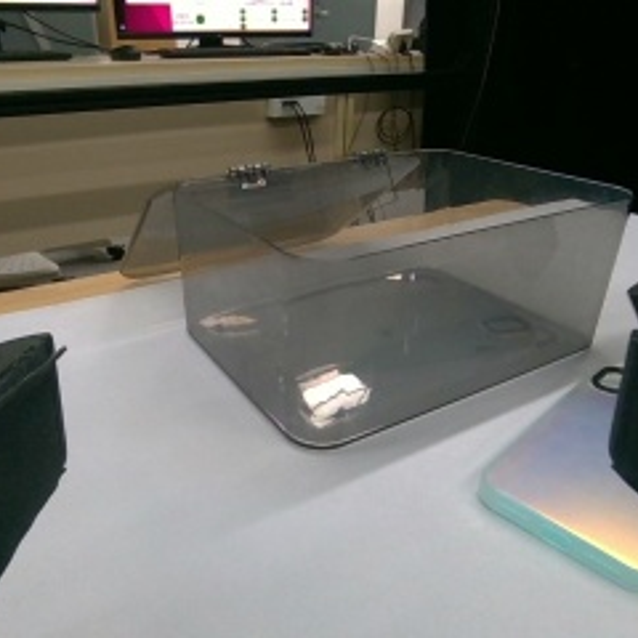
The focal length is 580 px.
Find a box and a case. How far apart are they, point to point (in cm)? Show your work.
Box: pixel (402, 307), depth ≈ 25.9 cm
Case: pixel (572, 490), depth ≈ 24.2 cm
Difference across the image ≈ 10.4 cm
Depth difference = 25.9 - 24.2 = 1.7 cm
Straight-line distance = sqrt(difference across the image^2 + depth difference^2) = sqrt(10.4^2 + 1.7^2) = 10.5 cm
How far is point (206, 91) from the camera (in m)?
1.16
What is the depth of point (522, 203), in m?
0.39
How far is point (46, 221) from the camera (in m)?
1.42
